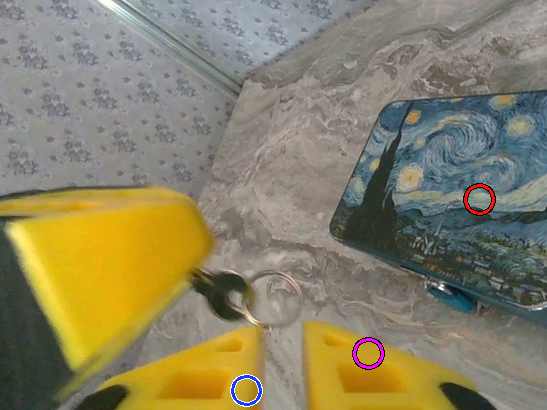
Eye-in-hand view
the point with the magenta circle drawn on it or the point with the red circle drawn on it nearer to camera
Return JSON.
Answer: {"value": "point with the magenta circle drawn on it"}
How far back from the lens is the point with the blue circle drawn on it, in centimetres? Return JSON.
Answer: {"value_cm": 6.4}
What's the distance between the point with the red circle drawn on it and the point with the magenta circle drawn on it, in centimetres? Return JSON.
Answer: {"value_cm": 19.3}
